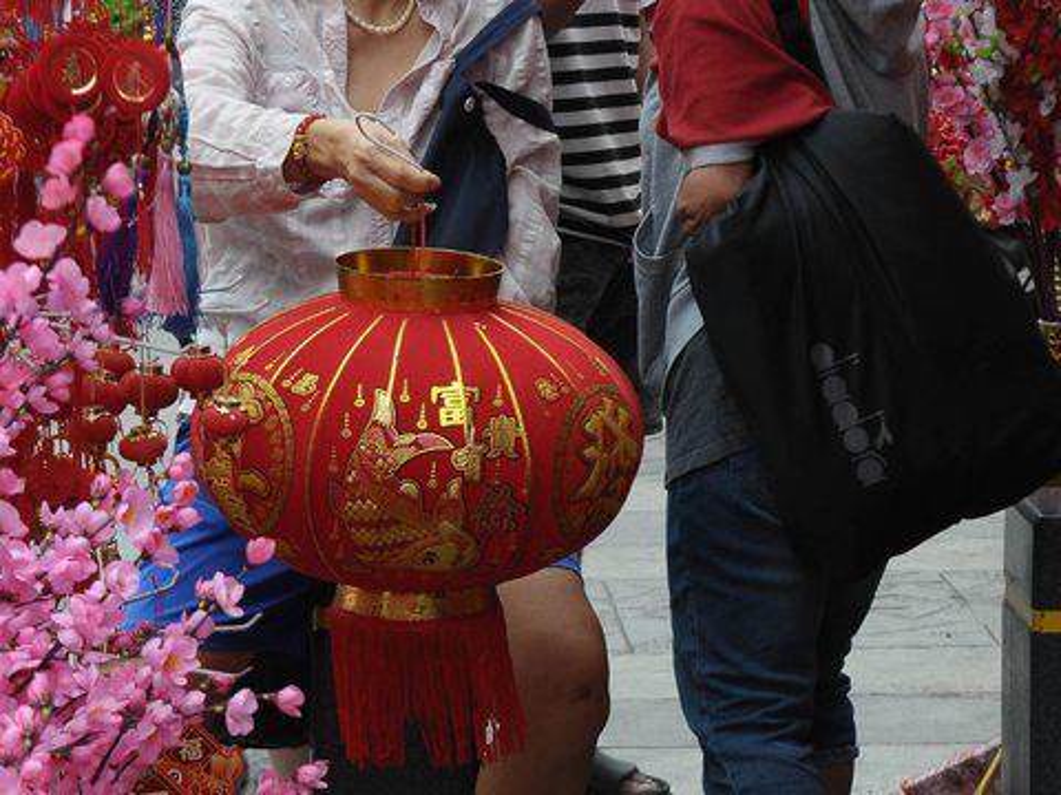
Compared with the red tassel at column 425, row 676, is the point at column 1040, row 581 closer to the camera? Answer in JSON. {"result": false}
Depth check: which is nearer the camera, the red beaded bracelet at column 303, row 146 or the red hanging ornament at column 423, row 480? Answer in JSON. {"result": "red hanging ornament"}
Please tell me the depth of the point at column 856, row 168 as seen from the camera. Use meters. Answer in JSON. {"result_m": 2.289}
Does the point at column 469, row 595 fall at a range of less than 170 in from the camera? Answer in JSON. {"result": true}
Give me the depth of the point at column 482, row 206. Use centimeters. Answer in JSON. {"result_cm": 257.9}
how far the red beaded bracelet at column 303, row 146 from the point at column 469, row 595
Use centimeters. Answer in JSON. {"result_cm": 51.4}
